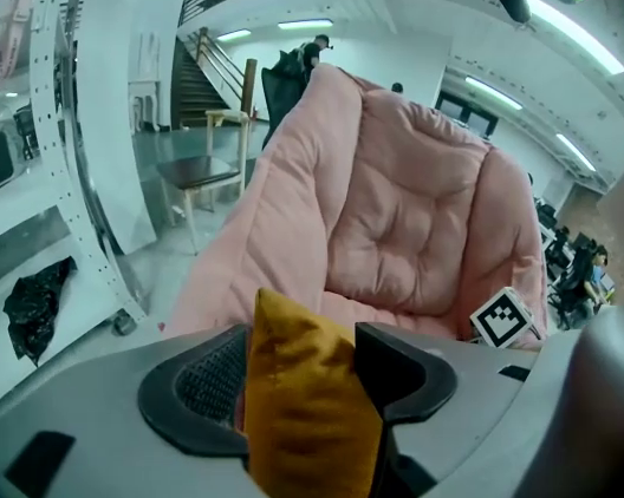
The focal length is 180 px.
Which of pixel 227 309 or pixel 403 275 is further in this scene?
pixel 403 275

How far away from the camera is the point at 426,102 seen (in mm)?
2206

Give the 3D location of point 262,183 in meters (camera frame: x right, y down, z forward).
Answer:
(-0.061, -0.082, 0.209)

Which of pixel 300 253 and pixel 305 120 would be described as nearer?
pixel 300 253

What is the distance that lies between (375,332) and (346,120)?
14.26 inches

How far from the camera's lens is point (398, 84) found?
85.98 inches

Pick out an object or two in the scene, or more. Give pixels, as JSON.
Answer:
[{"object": "cushion", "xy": [307, 433]}]

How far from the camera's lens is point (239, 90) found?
8.287 feet

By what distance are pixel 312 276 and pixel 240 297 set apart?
9.9 centimetres

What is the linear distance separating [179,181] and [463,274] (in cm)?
104.1

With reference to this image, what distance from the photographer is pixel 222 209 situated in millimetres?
1194

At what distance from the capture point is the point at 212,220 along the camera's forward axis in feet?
3.581

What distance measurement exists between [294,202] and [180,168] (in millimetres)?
862

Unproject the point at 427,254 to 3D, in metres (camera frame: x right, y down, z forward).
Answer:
(0.278, 0.015, 0.394)

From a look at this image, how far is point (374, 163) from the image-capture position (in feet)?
1.182

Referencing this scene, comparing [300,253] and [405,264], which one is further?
[405,264]

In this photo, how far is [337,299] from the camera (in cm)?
36.2

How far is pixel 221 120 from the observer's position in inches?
30.69
